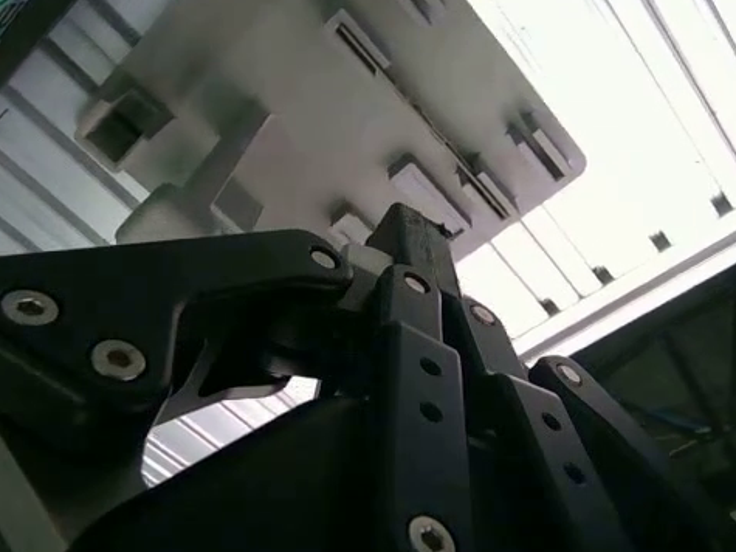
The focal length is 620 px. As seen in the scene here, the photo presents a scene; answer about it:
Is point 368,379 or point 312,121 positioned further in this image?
point 312,121

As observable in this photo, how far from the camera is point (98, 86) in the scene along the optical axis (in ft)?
1.126

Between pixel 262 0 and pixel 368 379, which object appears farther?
pixel 262 0

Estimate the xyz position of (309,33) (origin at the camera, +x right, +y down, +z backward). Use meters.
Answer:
(-0.030, -0.125, -0.315)

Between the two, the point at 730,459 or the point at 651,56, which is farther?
the point at 730,459

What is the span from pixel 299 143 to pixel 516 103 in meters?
0.121

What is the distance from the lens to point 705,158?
1.149 ft

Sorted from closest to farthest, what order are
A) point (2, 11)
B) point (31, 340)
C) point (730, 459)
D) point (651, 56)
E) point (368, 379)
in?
point (31, 340) < point (368, 379) < point (2, 11) < point (651, 56) < point (730, 459)

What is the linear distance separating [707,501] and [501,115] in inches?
10.47

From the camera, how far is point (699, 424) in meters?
1.485

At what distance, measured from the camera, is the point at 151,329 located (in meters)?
0.082

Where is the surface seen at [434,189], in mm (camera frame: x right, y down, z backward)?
(38, -49, -348)

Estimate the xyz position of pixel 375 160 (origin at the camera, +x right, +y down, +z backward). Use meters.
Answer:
(0.004, -0.066, -0.350)

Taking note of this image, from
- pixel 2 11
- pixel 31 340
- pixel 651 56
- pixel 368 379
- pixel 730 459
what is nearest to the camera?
pixel 31 340

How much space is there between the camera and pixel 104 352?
75 millimetres

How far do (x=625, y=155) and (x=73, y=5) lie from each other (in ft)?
1.026

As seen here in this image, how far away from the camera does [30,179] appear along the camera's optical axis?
0.375 metres

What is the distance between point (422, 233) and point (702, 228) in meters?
0.287

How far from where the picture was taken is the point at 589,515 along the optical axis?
7.9 centimetres

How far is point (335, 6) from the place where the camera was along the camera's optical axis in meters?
0.308

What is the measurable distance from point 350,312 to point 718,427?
1665 mm

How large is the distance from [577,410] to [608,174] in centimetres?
27.8

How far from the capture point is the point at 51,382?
7.0cm
